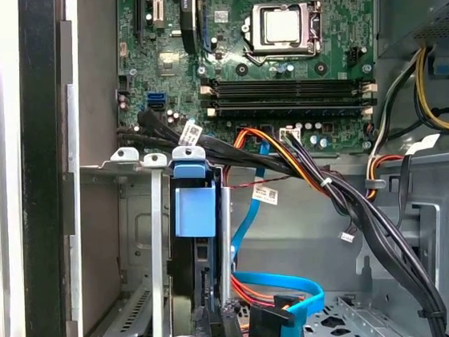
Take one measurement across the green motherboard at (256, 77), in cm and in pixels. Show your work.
True span ≈ 24.0 cm
Edge pixels: (119, 77), (372, 77)
Apparent span = 372 − 119 = 253 px
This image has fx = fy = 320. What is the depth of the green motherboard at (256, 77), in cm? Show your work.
Depth = focal length × true span ÷ apparent span = 320 × 24.0 ÷ 253 = 30.4 cm
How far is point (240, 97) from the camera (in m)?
0.295
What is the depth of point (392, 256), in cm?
20.0
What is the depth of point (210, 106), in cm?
29.0
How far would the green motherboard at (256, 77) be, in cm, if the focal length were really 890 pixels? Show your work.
Depth = focal length × true span ÷ apparent span = 890 × 24.0 ÷ 253 = 84.4 cm
